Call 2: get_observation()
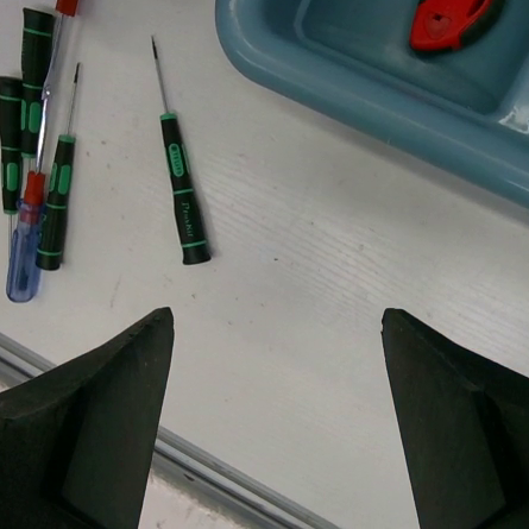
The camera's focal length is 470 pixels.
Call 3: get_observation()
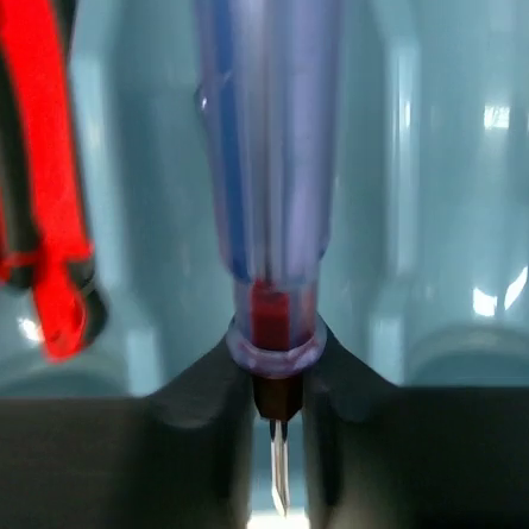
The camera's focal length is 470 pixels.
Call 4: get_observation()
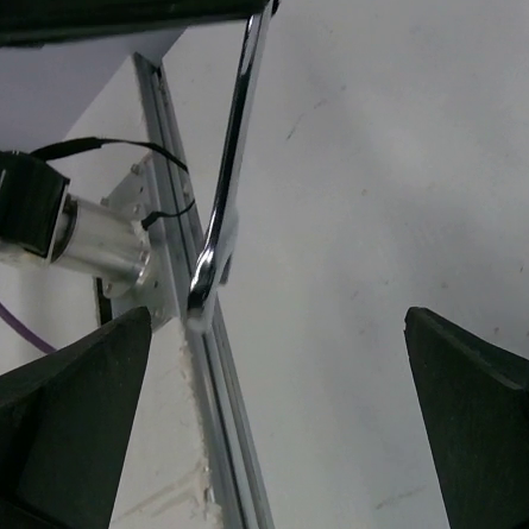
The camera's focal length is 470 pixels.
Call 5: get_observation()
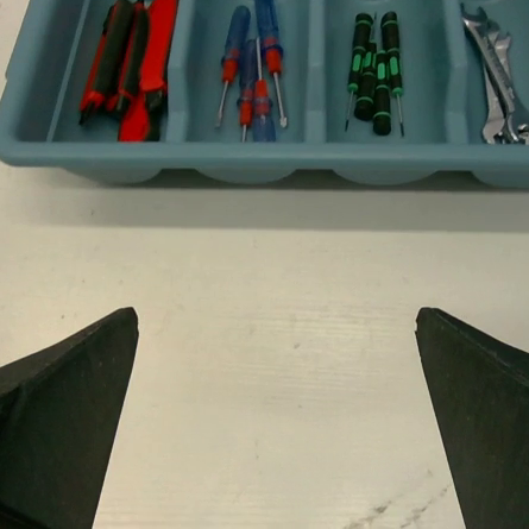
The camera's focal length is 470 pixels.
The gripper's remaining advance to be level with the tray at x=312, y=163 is 191 mm.
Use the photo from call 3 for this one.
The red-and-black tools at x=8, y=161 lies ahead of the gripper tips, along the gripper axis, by 93 mm.
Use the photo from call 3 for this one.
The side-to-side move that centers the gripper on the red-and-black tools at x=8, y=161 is 124 mm to the left.
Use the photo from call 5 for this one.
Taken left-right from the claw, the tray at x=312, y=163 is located 26 mm to the right.
